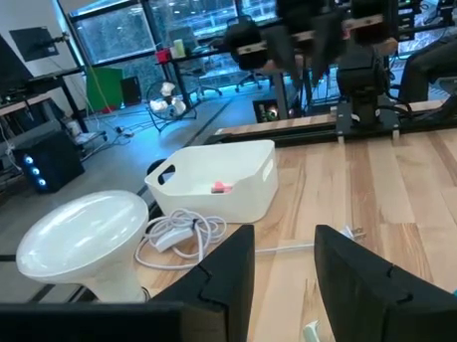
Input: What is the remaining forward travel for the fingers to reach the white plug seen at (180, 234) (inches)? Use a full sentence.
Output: To be level with the white plug seen at (180, 234), the gripper must still advance 12 in.
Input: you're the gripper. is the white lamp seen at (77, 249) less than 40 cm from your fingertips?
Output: Yes.
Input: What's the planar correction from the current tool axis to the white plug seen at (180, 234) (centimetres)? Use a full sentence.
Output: Aligning the claw with the white plug seen at (180, 234) in the gripper frame takes 12 cm left and 17 cm down.
